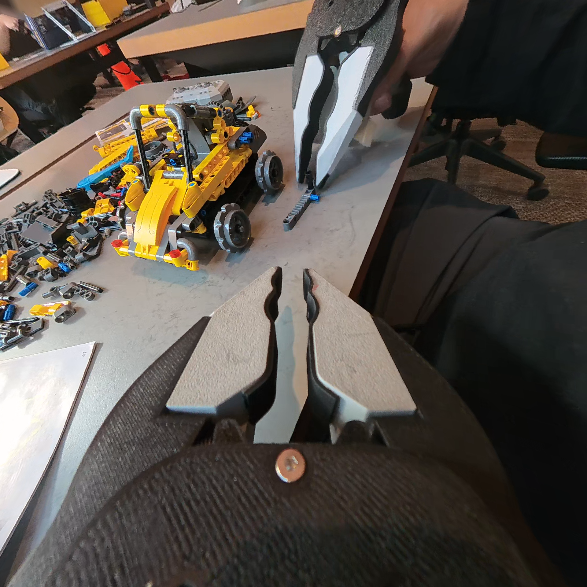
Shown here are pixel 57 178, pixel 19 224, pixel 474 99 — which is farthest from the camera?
pixel 57 178

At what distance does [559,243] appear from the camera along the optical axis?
13.3 centimetres

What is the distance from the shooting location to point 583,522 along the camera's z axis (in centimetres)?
7.6

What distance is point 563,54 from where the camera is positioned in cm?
21.5

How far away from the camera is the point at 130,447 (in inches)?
2.21

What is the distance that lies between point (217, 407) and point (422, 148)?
59.14 inches

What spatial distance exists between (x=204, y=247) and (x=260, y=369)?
0.187 m

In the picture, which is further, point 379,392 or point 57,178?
point 57,178

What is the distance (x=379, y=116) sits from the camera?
306mm

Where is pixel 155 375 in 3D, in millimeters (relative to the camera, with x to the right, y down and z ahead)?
(-40, 24, 72)

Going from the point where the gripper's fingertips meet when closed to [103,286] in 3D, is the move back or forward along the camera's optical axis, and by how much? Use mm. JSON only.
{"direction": "forward", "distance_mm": 78}

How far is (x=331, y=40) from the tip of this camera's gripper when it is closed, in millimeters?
204

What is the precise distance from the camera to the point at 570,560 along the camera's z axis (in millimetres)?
77

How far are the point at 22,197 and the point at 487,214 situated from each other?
67.1cm

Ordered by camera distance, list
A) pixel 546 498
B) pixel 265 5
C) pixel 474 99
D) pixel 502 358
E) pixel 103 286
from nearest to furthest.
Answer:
pixel 546 498 < pixel 502 358 < pixel 103 286 < pixel 474 99 < pixel 265 5

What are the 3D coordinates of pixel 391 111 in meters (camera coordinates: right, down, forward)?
(0.108, -0.201, 0.271)

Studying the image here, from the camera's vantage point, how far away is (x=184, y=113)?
0.578 feet

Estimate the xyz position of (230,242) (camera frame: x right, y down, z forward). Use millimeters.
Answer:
(-51, -41, 197)

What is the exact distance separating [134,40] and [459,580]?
36.53 inches

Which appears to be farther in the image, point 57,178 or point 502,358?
point 57,178

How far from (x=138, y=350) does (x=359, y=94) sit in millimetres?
257

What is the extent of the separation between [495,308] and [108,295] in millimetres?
292

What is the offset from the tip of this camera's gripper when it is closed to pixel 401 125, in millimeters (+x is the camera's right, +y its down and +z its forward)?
(124, -177, 130)

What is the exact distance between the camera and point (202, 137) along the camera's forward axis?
216 millimetres

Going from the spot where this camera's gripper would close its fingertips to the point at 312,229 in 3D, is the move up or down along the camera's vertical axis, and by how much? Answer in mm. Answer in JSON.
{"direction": "up", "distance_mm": 41}

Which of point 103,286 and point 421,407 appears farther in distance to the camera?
point 103,286

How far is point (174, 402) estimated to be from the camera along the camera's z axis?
0.065m
